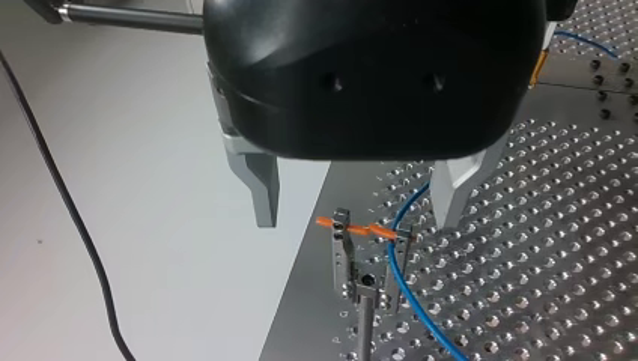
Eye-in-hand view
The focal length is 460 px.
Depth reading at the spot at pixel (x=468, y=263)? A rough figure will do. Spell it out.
Thirty-six centimetres.

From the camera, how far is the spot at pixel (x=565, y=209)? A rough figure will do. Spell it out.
Thirty-nine centimetres.

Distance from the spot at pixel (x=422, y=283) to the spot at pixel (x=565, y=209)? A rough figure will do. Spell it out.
Fifteen centimetres.

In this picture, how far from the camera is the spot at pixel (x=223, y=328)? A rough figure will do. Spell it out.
Eighty-six centimetres.

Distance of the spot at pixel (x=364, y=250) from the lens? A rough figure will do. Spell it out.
Thirty-seven centimetres.

